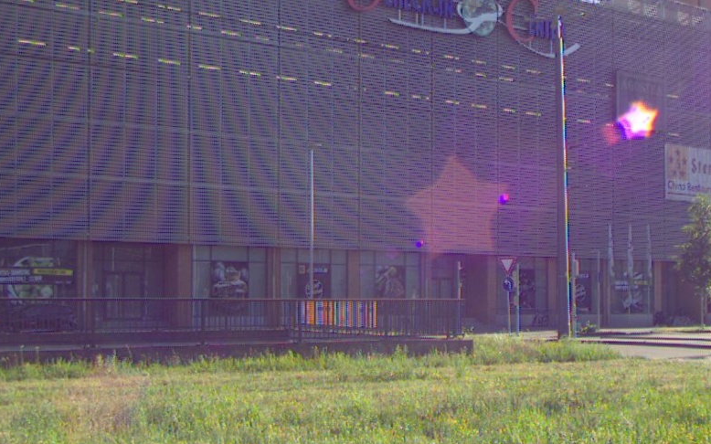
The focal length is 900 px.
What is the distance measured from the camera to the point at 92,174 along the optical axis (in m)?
45.2

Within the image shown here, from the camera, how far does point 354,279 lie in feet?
176

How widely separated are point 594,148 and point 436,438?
59444 mm

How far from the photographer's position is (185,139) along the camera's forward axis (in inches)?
1897

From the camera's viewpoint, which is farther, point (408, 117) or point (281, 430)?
point (408, 117)

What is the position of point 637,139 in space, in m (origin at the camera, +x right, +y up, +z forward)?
(20.53, 5.74, 66.92)

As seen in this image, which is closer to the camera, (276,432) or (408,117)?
(276,432)

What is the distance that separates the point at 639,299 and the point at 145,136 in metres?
39.0

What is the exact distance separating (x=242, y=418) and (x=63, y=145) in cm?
3808

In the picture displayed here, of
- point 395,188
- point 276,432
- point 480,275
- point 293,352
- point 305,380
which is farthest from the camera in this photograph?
point 480,275

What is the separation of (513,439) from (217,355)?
1210 centimetres

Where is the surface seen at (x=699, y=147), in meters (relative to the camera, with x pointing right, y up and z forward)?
(26.39, 5.42, 70.68)

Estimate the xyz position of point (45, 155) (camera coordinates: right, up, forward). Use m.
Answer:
(-15.25, 3.09, 43.94)

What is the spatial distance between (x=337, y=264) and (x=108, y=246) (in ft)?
44.4

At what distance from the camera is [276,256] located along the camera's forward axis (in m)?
51.1

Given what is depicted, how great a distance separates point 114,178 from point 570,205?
31.9m

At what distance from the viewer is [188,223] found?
47.8 metres

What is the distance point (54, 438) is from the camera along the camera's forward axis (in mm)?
8664

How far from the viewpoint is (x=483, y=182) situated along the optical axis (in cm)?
5915

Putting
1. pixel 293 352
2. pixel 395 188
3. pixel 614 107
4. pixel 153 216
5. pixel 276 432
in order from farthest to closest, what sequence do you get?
pixel 614 107, pixel 395 188, pixel 153 216, pixel 293 352, pixel 276 432

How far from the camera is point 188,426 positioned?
926 centimetres

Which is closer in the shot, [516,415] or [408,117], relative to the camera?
[516,415]

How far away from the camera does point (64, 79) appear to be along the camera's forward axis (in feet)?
146
